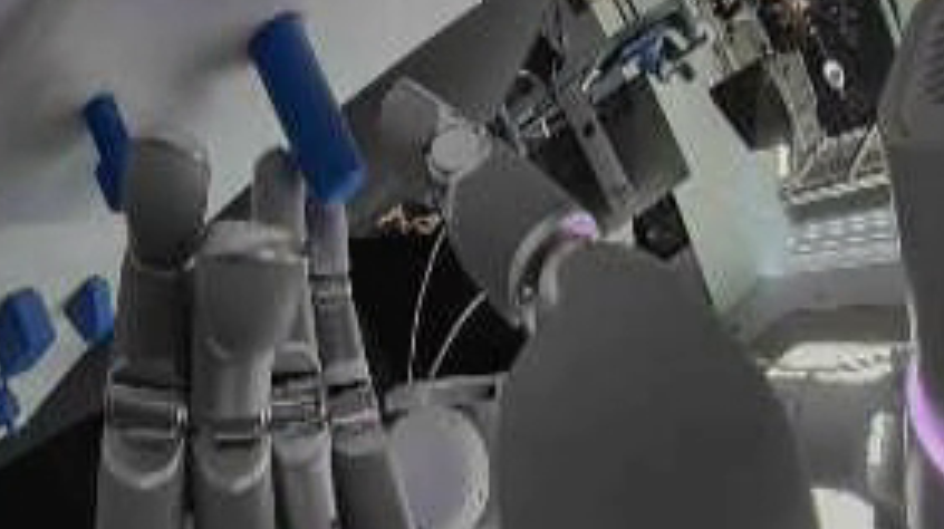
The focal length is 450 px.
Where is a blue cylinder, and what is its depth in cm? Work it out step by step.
Pixel: (326, 152)
Edge pixels: (269, 23), (346, 197)
Span in pixels = √((346 − 269)² + (197 − 23)²) = 190 px
True span ≈ 4.6 cm
Distance from the camera = focal length × true span / span in pixels = 450 × 4.6 / 190 = 10.9 cm
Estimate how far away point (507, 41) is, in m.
0.311
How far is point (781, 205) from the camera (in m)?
2.792
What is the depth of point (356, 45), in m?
0.166
